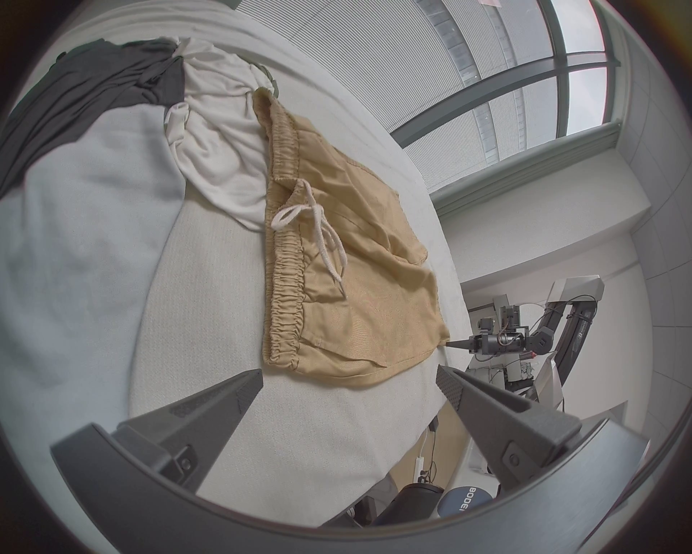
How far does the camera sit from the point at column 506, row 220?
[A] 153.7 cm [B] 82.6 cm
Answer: A
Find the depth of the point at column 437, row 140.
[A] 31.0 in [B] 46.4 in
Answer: B
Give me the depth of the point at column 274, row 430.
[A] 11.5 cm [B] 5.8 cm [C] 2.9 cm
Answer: A
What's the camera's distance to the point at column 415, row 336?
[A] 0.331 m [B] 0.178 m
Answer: A
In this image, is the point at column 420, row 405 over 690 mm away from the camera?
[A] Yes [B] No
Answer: B
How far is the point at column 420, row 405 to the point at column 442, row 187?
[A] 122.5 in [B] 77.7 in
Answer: B
